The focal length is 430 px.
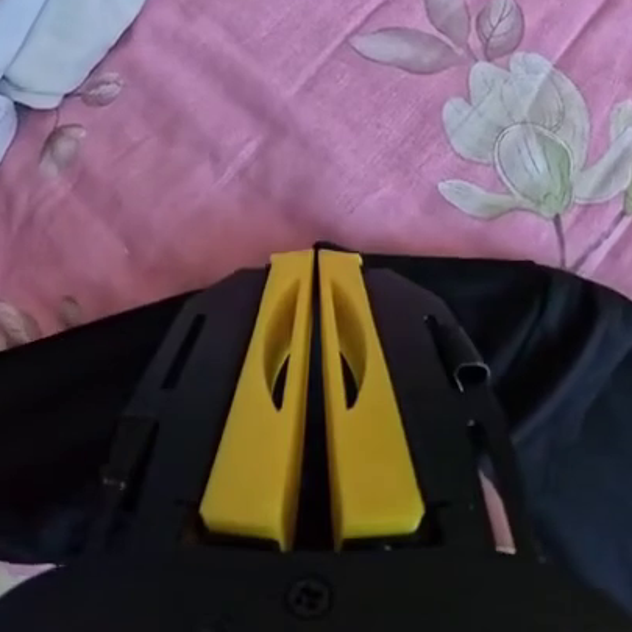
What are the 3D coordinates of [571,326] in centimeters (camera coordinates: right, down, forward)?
(11.0, 0.7, 17.0)

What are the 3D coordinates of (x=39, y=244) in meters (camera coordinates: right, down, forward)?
(-0.143, -0.033, 0.197)

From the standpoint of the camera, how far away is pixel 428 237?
187mm

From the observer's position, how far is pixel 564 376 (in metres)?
0.165

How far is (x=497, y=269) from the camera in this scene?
0.578ft

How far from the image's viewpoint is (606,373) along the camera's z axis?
170 millimetres

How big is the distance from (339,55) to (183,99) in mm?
81

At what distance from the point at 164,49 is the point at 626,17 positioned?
27.1 cm

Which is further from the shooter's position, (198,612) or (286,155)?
(286,155)

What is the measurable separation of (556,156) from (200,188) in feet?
0.567

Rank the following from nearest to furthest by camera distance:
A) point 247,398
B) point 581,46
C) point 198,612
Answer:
point 198,612 < point 247,398 < point 581,46

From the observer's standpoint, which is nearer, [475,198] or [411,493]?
[411,493]

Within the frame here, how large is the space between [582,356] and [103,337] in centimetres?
20.9

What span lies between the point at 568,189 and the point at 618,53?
96mm

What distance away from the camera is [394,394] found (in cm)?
8.0

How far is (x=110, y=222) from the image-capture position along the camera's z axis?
0.194 meters

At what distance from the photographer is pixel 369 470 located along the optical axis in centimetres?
6.9

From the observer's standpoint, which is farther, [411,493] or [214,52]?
[214,52]

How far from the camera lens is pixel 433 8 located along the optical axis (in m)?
0.184

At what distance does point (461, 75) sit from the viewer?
0.184 metres

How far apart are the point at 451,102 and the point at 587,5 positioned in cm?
11.9

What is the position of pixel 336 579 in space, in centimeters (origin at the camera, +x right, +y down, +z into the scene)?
(0.3, 3.4, 5.1)

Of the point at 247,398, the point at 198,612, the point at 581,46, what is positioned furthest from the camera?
the point at 581,46
